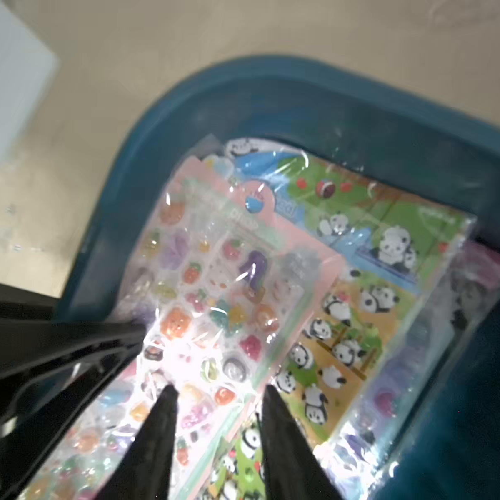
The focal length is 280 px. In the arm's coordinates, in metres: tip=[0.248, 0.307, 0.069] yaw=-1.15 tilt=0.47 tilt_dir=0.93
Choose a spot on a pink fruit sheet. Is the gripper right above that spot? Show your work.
Pink fruit sheet: at (213, 294)
Spot straight below the gripper: (239, 361)
Offset right in the picture ≈ -0.012 m
Offset up in the picture ≈ 0.029 m
Picture right, in the arm's axes = (cos(yaw), sin(yaw)) = (cos(-1.15), sin(-1.15)) = (0.408, -0.913)
Picture up, in the arm's axes = (-sin(yaw), cos(yaw)) = (0.913, 0.408)
Move = offset right × picture right + offset up × picture up = -0.012 × (0.408, -0.913) + 0.029 × (0.913, 0.408) = (0.022, 0.023) m
Goal = tip + move = (0.248, 0.307) + (0.022, 0.023) = (0.270, 0.330) m
Length of the move = √(0.022² + 0.023²) = 0.032 m
Lined up (within 0.02 m)? 0.032 ≥ 0.02, so no
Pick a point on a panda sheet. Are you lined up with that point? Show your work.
Panda sheet: at (365, 303)
Spot straight below the gripper: (239, 361)
Offset right in the picture ≈ 0.052 m
Offset up in the picture ≈ 0.030 m
Picture right, in the arm's axes = (cos(yaw), sin(yaw)) = (cos(-1.15), sin(-1.15)) = (0.408, -0.913)
Picture up, in the arm's axes = (-sin(yaw), cos(yaw)) = (0.913, 0.408)
Move = offset right × picture right + offset up × picture up = 0.052 × (0.408, -0.913) + 0.030 × (0.913, 0.408) = (0.049, -0.035) m
Goal = tip + move = (0.248, 0.307) + (0.049, -0.035) = (0.297, 0.272) m
Length of the move = √(0.049² + (-0.035)²) = 0.060 m
Lined up (within 0.02 m)? 0.060 ≥ 0.02, so no
